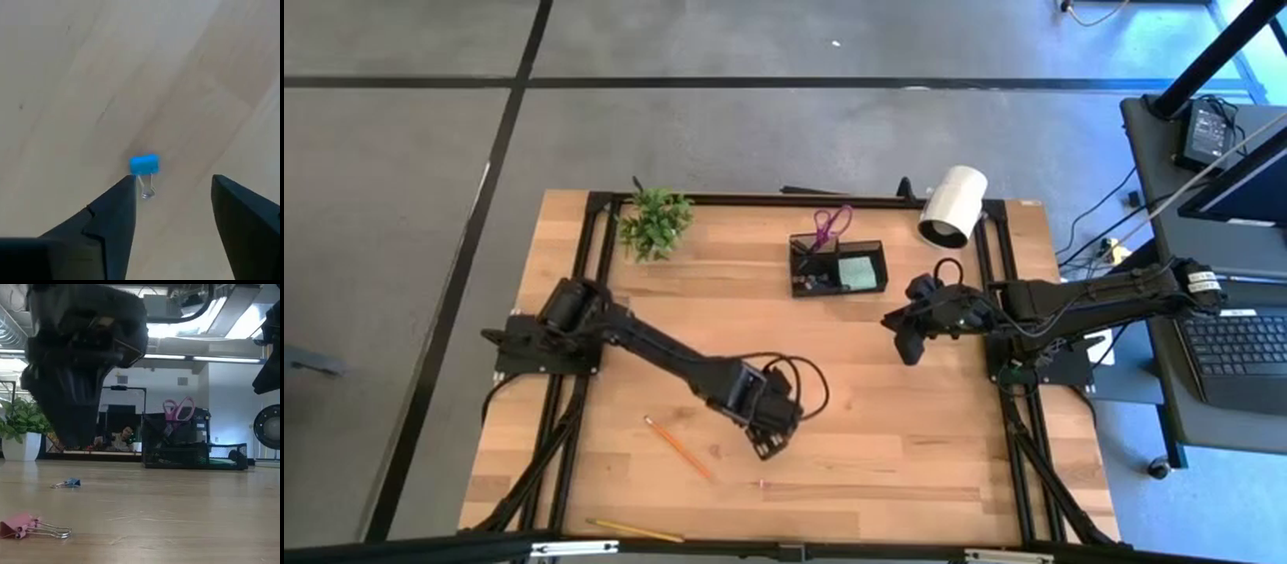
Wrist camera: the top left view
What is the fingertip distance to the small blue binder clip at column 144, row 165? That's about 1.3 in.
